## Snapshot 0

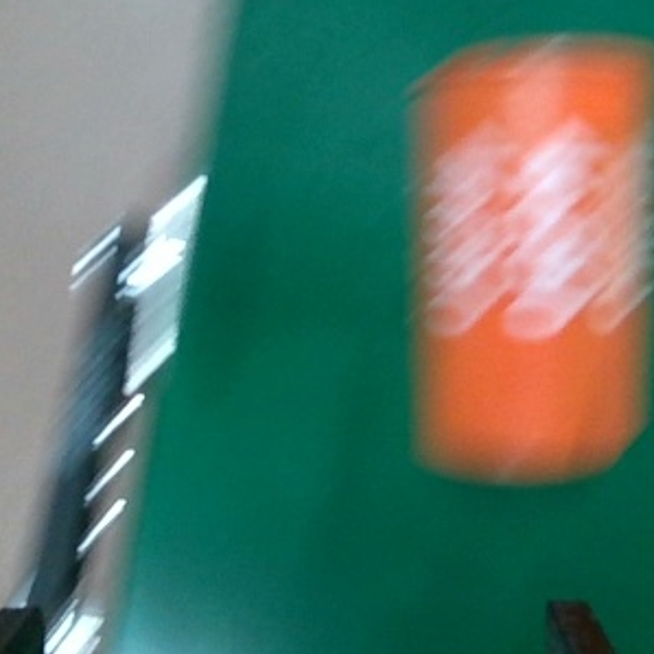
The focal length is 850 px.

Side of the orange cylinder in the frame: right.
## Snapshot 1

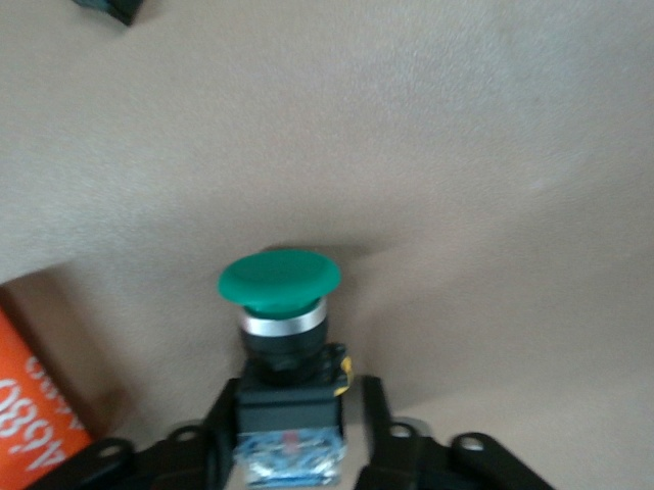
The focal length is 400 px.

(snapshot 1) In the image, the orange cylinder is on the left.
